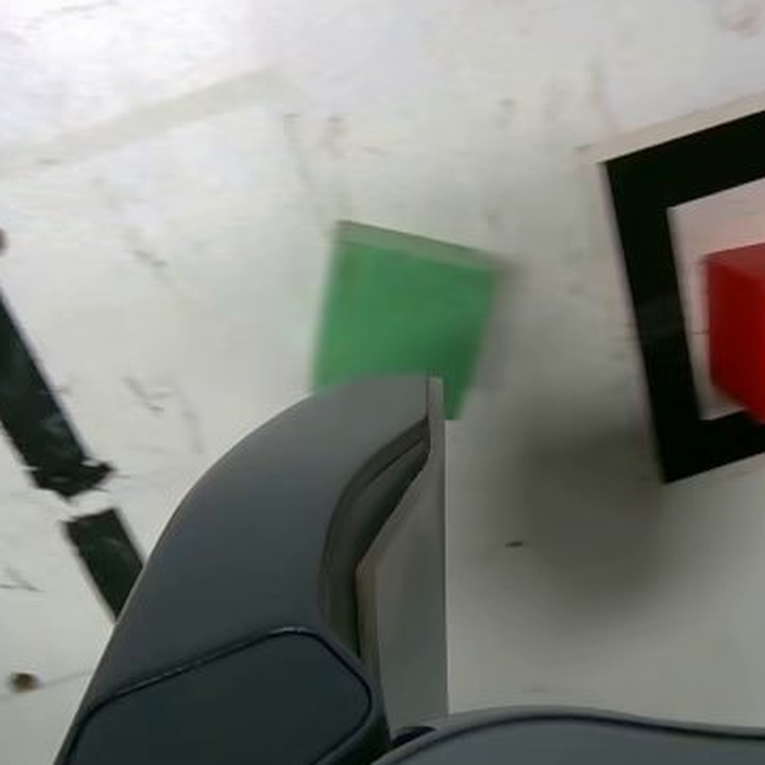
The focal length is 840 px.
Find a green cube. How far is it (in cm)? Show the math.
Pixel: (408, 297)
Edge pixels: (326, 301), (479, 338)
Size in pixels = sqrt((479 - 326)^2 + (338 - 301)^2) = 157 px
Actual size ≈ 4.0 cm
Distance = focal length * actual size / size in pixels = 840 * 4.0 / 157 = 21.4 cm
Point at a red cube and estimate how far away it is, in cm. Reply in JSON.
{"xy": [763, 284], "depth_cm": 21.9}
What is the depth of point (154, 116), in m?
0.222
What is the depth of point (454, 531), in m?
0.285
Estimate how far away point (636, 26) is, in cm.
22.6
